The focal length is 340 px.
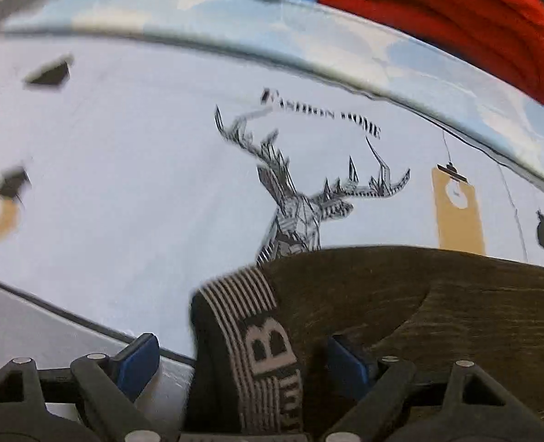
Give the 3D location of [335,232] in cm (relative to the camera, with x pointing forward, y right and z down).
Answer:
(25.3, 4.7, 0.8)

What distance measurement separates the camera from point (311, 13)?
507 mm

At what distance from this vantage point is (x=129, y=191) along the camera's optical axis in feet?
0.77

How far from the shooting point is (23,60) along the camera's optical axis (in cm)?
31.5

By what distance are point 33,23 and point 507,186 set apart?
2.314ft

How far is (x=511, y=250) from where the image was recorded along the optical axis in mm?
295

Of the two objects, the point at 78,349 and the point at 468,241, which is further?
the point at 468,241

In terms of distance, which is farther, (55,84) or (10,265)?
(55,84)

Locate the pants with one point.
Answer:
[460,317]

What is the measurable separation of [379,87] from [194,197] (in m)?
0.28

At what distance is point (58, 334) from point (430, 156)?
1.223 ft

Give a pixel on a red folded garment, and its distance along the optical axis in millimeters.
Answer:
(460, 10), 473 millimeters

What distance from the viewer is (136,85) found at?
308mm

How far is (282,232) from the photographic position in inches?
9.56

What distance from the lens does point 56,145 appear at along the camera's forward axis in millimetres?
247

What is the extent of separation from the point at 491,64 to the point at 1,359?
0.85 metres

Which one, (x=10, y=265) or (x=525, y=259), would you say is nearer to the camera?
(x=10, y=265)

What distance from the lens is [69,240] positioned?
0.20m

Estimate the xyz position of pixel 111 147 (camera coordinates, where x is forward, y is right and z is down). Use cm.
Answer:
(25.6, -13.1, -6.4)
